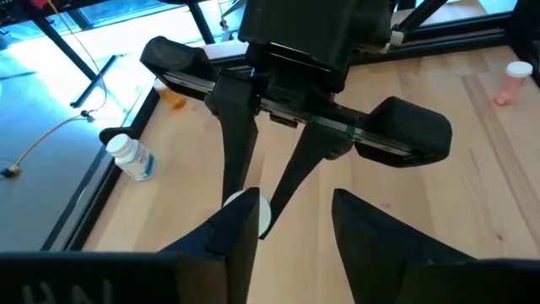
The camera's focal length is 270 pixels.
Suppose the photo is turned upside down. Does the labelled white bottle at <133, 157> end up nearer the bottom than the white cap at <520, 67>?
no
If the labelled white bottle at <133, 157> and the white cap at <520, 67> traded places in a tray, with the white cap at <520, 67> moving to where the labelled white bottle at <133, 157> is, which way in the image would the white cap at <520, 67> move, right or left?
left
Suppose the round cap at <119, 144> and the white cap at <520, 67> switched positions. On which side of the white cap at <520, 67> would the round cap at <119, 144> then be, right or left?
right
